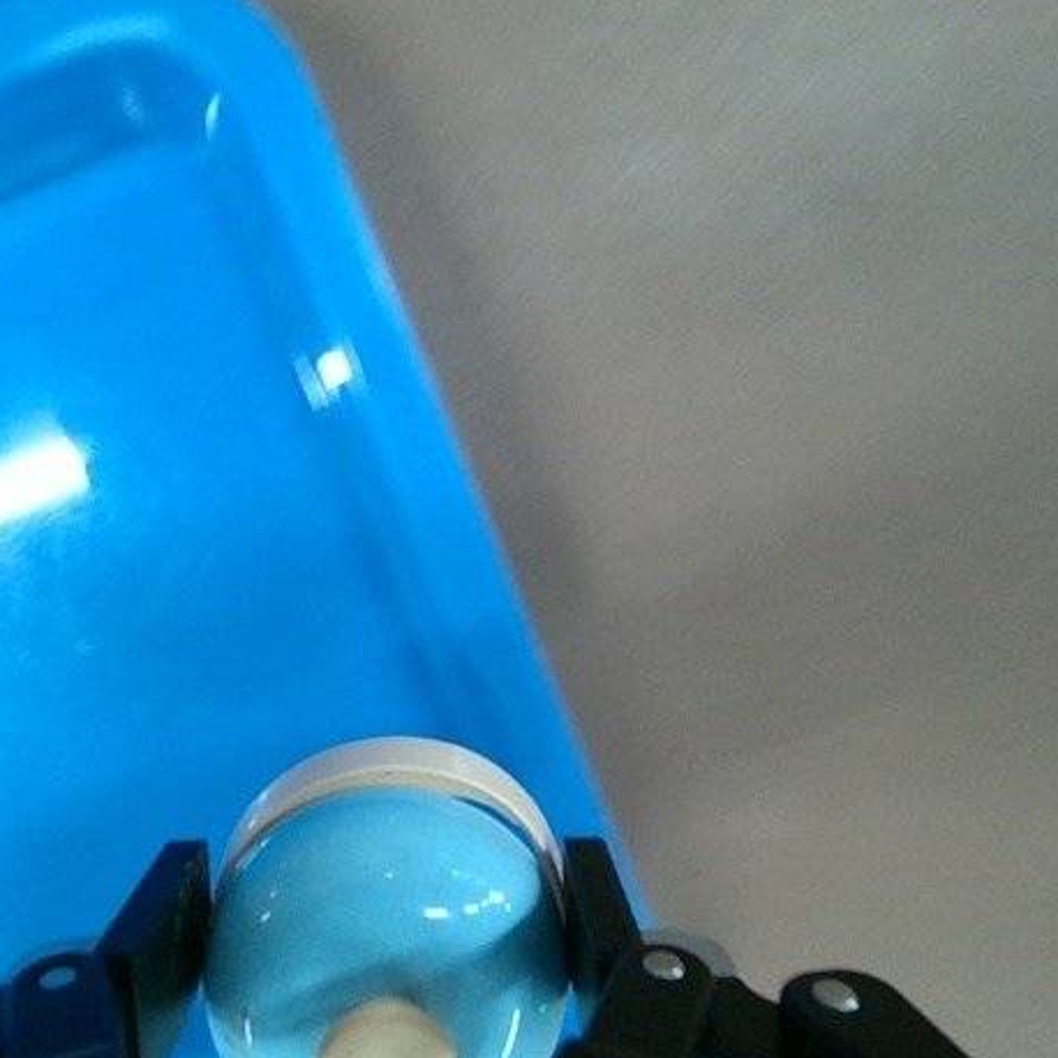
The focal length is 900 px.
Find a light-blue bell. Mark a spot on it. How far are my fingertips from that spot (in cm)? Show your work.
Where the fingertips would meet: pixel (383, 876), depth ≈ 16.4 cm
Light-blue bell: pixel (386, 918), depth ≈ 12.1 cm
Ahead = object depth − fingertip depth = 12.1 − 16.4 = -4.3 cm
Right of the fingertips ≈ 0.3 cm
Down from the fingertips ≈ -1.0 cm
Distance = √(ahead² + right² + down²) = √((-4.3)² + 0.3² + (-1.0)²) = 4.4 cm
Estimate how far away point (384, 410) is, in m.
0.167
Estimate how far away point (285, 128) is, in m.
0.159
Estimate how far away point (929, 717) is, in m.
0.212
